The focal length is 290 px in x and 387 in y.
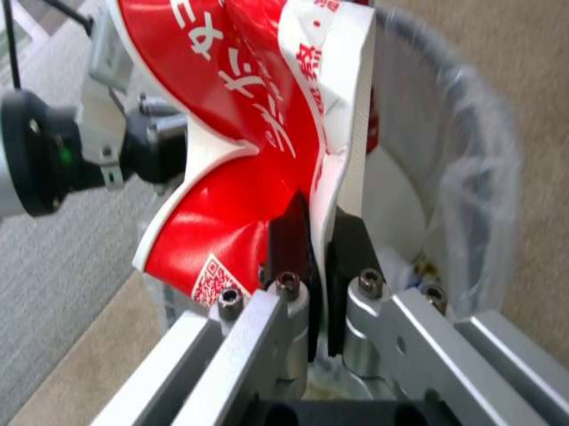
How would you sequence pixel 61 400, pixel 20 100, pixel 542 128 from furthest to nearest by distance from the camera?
pixel 61 400, pixel 542 128, pixel 20 100

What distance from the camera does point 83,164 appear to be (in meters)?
0.208

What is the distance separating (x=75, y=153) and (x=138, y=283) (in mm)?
492

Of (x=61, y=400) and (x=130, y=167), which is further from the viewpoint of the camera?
(x=61, y=400)

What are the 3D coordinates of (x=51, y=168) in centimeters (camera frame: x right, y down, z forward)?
(-16.5, -2.3, 20.3)

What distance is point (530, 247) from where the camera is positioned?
1.268ft

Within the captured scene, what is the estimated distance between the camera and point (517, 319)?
0.363 meters

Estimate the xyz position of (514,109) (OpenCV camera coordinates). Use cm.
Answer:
(38.2, -12.7, 47.1)

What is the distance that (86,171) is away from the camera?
210 millimetres

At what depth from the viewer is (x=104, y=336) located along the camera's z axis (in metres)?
0.625

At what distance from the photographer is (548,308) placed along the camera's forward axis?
0.354m

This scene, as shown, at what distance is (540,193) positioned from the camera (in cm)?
40.6

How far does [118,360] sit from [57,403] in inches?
6.22

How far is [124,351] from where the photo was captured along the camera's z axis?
587 mm

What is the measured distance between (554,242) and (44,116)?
565 mm

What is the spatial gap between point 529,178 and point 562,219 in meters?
0.059

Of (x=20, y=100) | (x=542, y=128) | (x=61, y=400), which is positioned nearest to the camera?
(x=20, y=100)

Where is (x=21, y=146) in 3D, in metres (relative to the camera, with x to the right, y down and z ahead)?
(-0.176, -0.033, 0.193)

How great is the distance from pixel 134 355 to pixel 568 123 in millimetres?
804

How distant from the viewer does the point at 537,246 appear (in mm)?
384

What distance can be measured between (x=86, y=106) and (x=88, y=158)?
0.090 feet

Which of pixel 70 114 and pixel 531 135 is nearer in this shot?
pixel 70 114
